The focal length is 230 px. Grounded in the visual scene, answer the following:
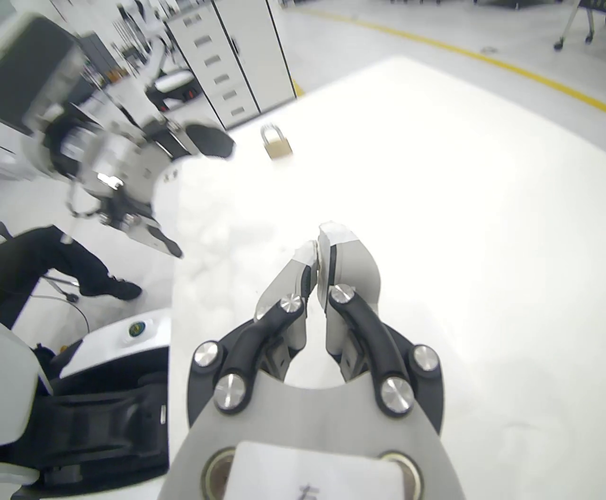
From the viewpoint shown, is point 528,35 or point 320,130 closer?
point 320,130

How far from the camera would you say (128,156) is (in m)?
0.21

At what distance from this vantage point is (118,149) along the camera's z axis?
0.21m

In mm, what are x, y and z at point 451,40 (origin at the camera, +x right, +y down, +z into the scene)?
(1566, -2127, 2162)

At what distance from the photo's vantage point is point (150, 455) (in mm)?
529

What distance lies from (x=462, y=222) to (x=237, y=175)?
38.0cm

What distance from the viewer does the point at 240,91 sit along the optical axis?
6.671 ft

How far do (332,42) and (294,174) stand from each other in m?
4.00

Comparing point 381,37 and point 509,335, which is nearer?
point 509,335

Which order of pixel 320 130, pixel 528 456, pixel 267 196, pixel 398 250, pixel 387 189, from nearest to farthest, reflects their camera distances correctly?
pixel 528 456 < pixel 398 250 < pixel 387 189 < pixel 267 196 < pixel 320 130

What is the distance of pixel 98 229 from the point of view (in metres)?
1.96

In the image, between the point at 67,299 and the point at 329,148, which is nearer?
the point at 329,148

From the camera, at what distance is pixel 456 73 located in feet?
5.70

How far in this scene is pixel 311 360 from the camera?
0.22 meters

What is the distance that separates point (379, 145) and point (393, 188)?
0.10 m

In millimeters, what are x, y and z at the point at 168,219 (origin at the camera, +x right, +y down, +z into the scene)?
(-1064, -177, 1749)

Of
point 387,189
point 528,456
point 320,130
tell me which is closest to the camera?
point 528,456

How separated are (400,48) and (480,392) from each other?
3.32 meters

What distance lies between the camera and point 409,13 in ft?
10.37

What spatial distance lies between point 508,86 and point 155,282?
2772 millimetres

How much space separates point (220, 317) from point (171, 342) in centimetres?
7.8

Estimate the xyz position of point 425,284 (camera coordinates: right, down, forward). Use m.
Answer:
(0.122, 0.042, 0.221)

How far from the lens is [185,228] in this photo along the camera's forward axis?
0.40 meters
